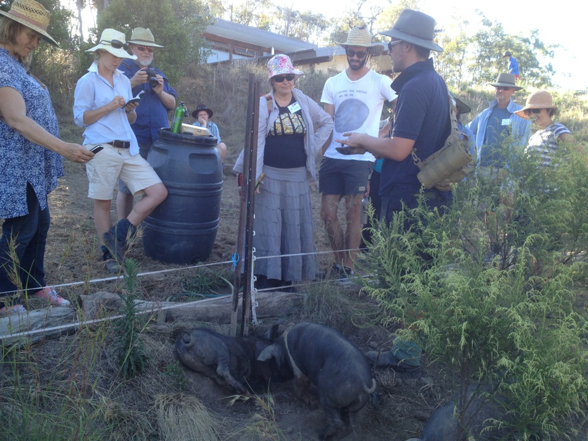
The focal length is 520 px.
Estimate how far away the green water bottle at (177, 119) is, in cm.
474.6
